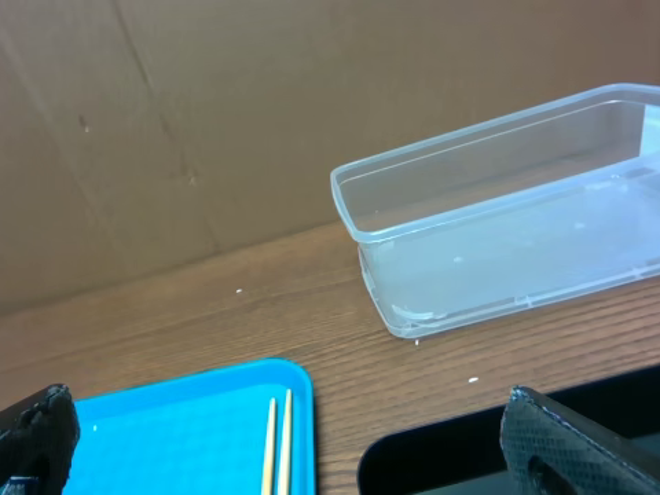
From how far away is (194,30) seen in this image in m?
0.514

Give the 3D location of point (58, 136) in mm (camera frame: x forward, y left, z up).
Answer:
(554, 358, 146)

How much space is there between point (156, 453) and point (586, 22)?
0.650m

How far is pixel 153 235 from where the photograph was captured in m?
0.629

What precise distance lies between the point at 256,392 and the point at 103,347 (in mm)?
248

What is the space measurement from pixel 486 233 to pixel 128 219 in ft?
1.602

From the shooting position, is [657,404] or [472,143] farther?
[472,143]

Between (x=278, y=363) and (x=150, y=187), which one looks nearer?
(x=278, y=363)

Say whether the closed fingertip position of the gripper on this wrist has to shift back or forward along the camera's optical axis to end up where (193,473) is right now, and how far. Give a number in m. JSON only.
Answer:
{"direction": "forward", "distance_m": 0.218}

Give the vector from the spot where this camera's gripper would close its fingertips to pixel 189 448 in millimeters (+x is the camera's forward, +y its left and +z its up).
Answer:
(240, 99, -121)

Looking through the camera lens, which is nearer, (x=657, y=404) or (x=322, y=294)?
(x=657, y=404)

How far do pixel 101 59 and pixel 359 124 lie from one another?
33.1cm

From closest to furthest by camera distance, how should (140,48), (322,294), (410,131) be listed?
(322,294) < (140,48) < (410,131)

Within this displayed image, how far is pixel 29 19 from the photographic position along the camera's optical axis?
491mm

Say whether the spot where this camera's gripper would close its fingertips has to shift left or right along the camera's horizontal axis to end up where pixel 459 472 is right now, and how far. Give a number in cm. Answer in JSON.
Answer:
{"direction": "right", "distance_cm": 8.3}

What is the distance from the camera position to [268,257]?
0.599 meters

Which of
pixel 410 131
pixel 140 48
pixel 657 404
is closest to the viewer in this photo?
pixel 657 404

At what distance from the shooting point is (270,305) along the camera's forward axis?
491 millimetres

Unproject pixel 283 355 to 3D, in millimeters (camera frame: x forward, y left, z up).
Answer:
(410, 43, -100)

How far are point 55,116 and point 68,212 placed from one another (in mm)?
136

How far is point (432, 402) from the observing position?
1.059 feet

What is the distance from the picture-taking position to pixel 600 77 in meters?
0.585

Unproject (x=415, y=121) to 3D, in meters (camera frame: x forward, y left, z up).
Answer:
(0.589, -0.109, 0.163)

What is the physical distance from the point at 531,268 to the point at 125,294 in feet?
1.708

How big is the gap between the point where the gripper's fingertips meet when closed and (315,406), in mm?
267

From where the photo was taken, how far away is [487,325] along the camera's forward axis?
37.9 cm

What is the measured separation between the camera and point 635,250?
373mm
